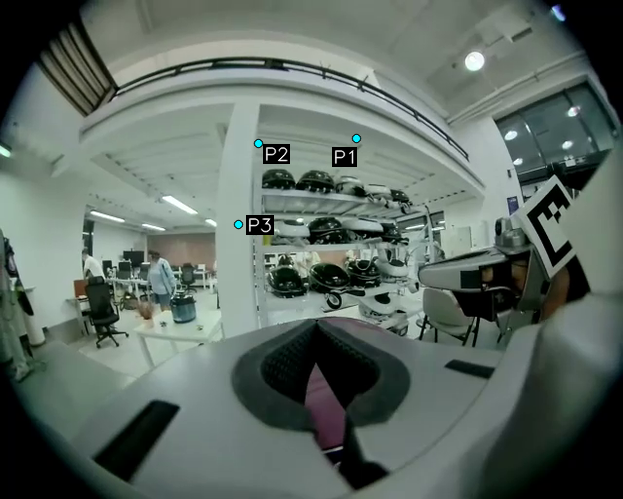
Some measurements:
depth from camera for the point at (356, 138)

approx. 143 centimetres

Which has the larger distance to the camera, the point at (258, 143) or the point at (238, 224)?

the point at (258, 143)

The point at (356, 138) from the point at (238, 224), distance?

approx. 158 centimetres

